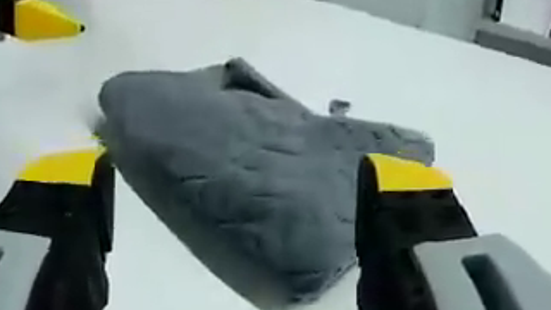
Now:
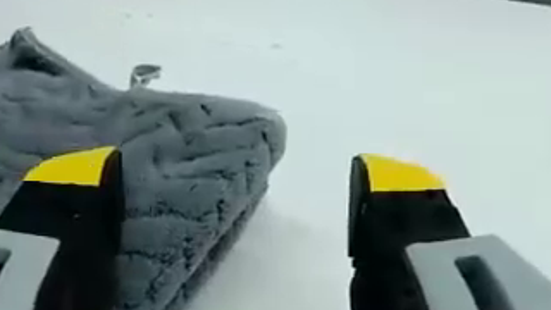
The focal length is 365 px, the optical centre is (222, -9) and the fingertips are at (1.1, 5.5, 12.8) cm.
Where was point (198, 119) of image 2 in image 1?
[393, 139]
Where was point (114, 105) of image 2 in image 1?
[324, 127]
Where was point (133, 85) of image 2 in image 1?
[332, 113]
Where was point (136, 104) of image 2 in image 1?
[347, 126]
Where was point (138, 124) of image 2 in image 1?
[351, 139]
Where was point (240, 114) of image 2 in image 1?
[415, 137]
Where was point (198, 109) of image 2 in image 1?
[390, 132]
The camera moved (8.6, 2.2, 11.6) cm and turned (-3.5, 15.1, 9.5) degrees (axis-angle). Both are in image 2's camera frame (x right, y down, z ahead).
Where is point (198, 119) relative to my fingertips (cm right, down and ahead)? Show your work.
Same point in image 1: (393, 139)
Lens distortion: too large to triangulate
Depth by eye ≈ 15.4 cm
Right of the camera ≈ -1.1 cm
Down from the camera ≈ 5.7 cm
Offset = (right, down, depth) - fingertips = (-1.1, 5.7, 15.4) - (1.1, 5.5, 12.8) = (-2.2, 0.2, 2.6) cm
Would the fingertips close on that exact spot? no
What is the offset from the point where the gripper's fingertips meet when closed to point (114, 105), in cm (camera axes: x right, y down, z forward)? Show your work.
Same point in image 1: (324, 127)
Lens distortion: too large to triangulate
Depth by eye ≈ 19.0 cm
Right of the camera ≈ -6.1 cm
Down from the camera ≈ 6.4 cm
Offset = (right, down, depth) - fingertips = (-6.1, 6.4, 19.0) - (1.1, 5.5, 12.8) = (-7.2, 0.9, 6.2) cm
Would the fingertips close on that exact spot? no
